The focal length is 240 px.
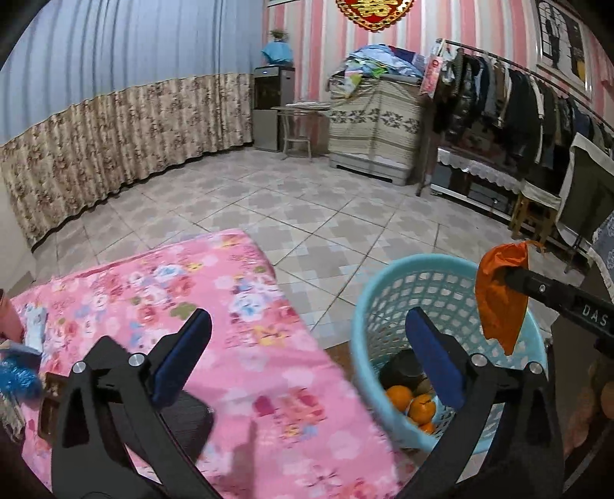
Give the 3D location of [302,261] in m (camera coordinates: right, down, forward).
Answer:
(-0.019, 0.076, 1.033)

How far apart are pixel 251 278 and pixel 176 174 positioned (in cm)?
221.4

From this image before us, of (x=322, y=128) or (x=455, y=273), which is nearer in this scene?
(x=455, y=273)

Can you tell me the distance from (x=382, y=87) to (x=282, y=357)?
1.925 m

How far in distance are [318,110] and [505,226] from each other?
202.8 cm

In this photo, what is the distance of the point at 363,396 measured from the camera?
0.532 ft

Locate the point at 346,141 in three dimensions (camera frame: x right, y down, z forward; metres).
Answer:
(0.335, -0.886, 1.887)

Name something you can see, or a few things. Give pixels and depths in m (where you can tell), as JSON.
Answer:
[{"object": "curtain", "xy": [115, 123]}, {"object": "covered cabinet", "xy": [374, 123], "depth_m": 1.670}, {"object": "orange bag", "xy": [499, 292], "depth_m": 0.137}, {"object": "clothes rack", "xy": [518, 96]}, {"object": "pink flowered table cover", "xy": [246, 315], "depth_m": 0.225}, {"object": "basket", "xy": [365, 307], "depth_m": 0.210}]

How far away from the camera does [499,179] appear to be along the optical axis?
1.349m

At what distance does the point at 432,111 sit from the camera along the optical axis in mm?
1543

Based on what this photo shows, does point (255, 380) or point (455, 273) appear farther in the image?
point (455, 273)

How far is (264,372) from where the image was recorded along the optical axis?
17.8 cm

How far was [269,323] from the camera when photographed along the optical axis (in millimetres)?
221

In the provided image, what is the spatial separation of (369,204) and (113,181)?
2205mm

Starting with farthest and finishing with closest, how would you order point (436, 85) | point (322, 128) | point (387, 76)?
point (322, 128), point (387, 76), point (436, 85)

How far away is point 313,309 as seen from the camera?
825 mm

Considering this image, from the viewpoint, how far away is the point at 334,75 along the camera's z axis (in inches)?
64.70

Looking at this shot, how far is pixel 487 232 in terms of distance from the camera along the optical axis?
4.346ft
